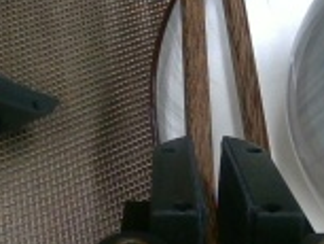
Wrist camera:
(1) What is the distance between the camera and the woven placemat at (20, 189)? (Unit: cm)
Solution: 14.8 centimeters
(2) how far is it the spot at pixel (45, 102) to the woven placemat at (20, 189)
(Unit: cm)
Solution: 3.1 centimeters
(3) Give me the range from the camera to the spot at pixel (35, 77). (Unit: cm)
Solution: 16.5 centimeters
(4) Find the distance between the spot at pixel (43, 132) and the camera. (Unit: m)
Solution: 0.157 meters
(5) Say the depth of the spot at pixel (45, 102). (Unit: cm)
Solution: 13.9 centimeters
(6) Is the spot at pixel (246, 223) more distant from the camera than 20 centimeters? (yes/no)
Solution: No
